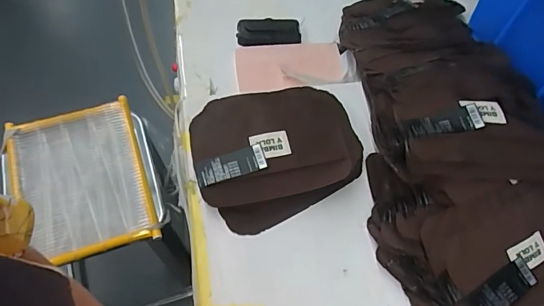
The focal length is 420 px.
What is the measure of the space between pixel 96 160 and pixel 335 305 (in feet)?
1.867

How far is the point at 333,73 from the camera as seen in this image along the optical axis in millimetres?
693

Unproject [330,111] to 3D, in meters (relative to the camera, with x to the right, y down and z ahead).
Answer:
(0.082, -0.058, 0.592)

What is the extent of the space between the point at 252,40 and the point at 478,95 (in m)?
0.376

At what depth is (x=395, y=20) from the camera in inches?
28.67

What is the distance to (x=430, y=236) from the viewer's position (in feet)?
1.628

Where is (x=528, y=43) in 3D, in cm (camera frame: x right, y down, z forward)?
(40.3, -17.2, 66.6)

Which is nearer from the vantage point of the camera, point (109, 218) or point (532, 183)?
point (532, 183)

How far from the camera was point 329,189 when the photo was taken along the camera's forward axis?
0.569m

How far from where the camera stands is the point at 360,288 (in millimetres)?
522

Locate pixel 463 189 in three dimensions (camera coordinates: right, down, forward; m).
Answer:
(0.229, 0.043, 0.505)

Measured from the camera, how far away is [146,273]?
3.954ft

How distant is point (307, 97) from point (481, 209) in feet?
0.881

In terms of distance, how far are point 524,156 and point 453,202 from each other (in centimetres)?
11.5

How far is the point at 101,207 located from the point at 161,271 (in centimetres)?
46.7

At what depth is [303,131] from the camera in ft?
1.859

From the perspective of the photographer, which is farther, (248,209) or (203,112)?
(203,112)

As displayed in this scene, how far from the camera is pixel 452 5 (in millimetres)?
802

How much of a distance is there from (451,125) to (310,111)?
0.595 feet

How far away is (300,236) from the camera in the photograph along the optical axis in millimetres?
550

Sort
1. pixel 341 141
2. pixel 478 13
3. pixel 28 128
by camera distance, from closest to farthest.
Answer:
pixel 341 141, pixel 478 13, pixel 28 128

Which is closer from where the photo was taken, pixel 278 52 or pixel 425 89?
pixel 425 89

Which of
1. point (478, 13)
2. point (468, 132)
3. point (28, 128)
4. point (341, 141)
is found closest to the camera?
point (468, 132)
